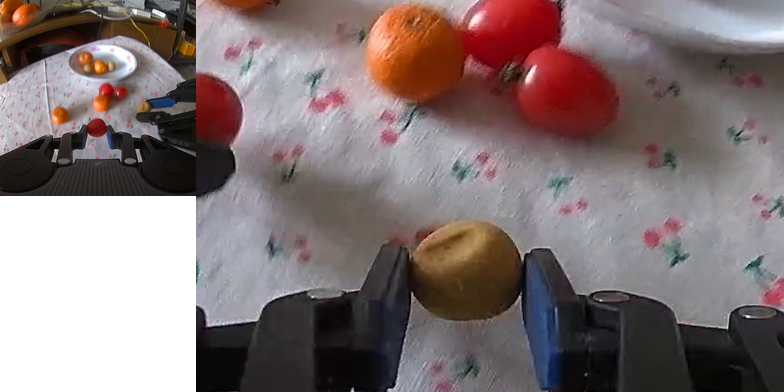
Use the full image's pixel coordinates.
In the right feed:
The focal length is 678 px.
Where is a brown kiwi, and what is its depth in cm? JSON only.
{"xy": [465, 271], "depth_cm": 13.5}
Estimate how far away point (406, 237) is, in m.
0.20
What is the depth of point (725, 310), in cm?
18.2
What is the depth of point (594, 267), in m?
0.19
